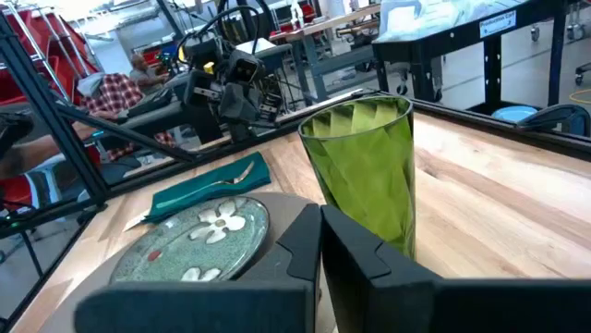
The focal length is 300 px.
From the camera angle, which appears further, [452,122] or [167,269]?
[452,122]

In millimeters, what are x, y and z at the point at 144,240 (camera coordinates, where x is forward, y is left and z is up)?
(448, 224, -111)

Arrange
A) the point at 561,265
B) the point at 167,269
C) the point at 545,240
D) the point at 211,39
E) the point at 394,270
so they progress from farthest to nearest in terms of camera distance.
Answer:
the point at 211,39, the point at 167,269, the point at 545,240, the point at 561,265, the point at 394,270

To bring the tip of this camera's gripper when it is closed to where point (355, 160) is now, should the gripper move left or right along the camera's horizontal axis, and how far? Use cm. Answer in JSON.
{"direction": "right", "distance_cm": 3.2}

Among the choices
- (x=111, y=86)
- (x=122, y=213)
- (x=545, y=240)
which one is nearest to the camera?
(x=545, y=240)

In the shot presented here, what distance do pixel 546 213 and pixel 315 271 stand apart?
0.348m

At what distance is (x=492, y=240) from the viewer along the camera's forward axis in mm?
290

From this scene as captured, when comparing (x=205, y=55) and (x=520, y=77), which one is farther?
(x=520, y=77)

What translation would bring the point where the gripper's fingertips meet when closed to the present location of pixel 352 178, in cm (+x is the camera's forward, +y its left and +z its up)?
(10.2, -3.0, 1.0)

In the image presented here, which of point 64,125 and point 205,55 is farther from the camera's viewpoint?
point 64,125

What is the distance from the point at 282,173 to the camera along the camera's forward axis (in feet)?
1.827

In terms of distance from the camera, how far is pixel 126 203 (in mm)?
667

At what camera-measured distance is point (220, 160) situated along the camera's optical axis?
2.406 feet

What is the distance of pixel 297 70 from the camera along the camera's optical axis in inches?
113.95

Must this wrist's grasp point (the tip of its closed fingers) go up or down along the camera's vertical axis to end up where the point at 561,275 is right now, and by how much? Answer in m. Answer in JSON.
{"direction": "down", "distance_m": 0.069}

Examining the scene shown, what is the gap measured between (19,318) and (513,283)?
576mm

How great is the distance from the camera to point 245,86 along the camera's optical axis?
556 mm

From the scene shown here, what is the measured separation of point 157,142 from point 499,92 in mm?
2207

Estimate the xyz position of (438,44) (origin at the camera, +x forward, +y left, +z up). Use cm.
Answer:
(137.3, -66.4, 56.1)

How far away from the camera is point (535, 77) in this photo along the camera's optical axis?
2284 mm

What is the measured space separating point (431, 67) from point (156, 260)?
1436mm

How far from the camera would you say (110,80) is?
2.064 meters

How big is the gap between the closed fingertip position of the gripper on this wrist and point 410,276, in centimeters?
5.2

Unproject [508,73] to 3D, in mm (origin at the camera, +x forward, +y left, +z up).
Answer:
(2543, -1833, 797)

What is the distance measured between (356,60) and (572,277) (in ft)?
9.803

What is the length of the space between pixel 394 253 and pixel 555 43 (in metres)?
2.265

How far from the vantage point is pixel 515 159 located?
15.49 inches
